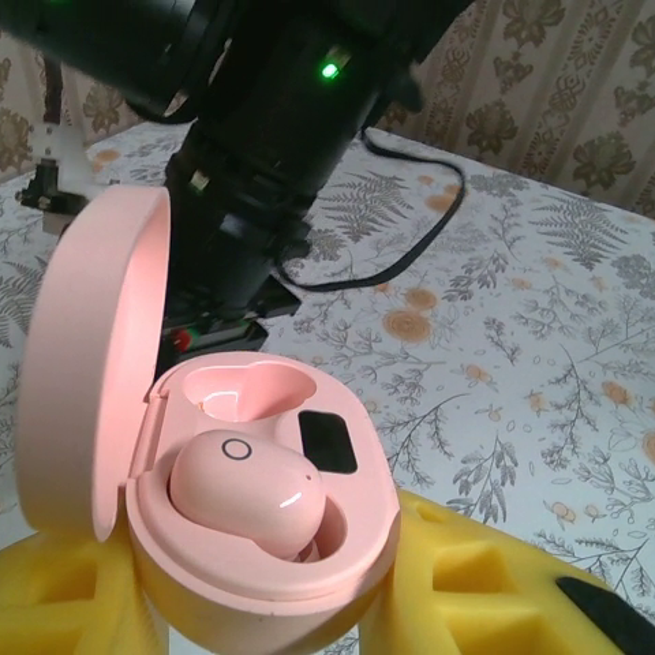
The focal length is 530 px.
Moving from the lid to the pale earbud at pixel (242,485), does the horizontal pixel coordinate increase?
yes
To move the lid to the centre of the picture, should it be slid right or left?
right
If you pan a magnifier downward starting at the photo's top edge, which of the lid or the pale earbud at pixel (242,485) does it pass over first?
the lid
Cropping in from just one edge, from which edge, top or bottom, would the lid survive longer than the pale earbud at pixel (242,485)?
bottom
